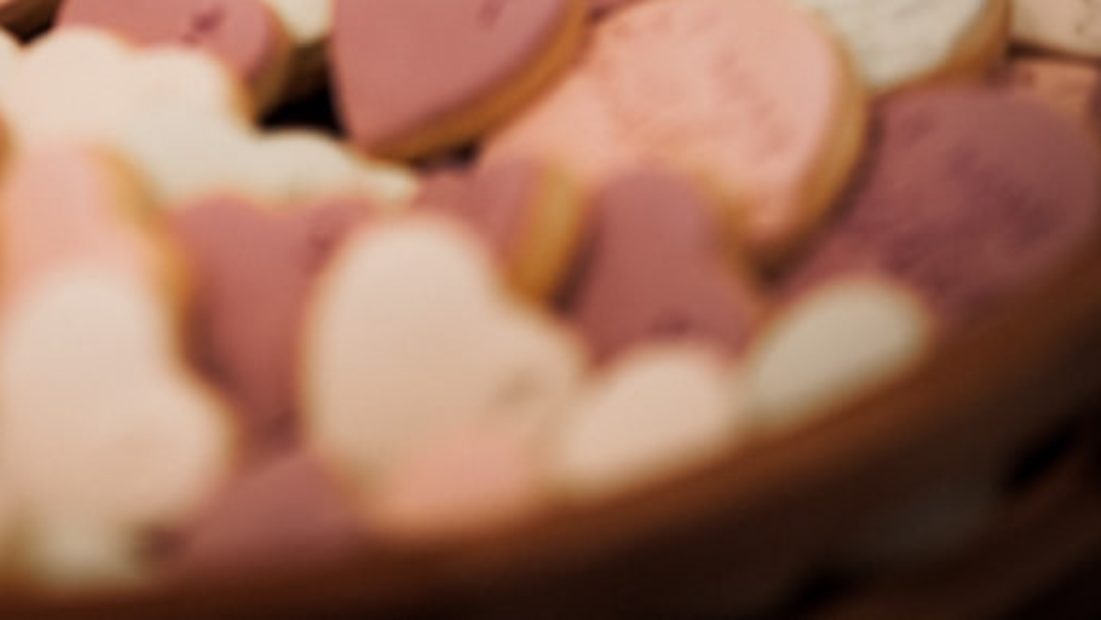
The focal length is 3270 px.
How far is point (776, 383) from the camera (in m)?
0.493
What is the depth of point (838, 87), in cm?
54.2
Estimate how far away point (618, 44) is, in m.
0.562
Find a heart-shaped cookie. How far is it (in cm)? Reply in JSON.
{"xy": [443, 29], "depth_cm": 55.9}
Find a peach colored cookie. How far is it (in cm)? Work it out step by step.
Pixel: (709, 106)
Endpoints: (497, 128), (864, 124)
Span in pixels = sqrt((864 - 497)**2 + (128 - 124)**2) = 367 px
True span ~ 6.2 cm
Depth = focal length * true span / span in pixels = 3270 * 6.2 / 367 = 55.2 cm
